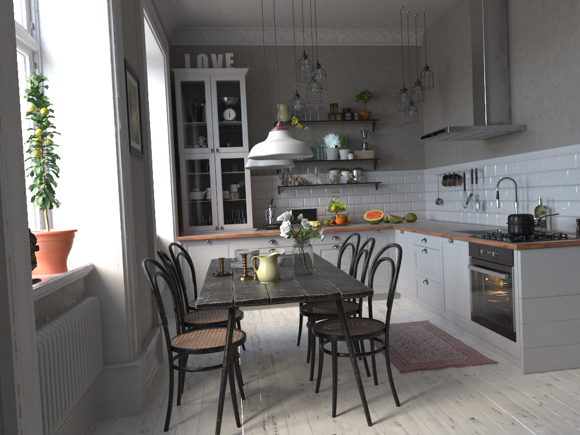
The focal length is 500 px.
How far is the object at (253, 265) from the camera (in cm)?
306.4
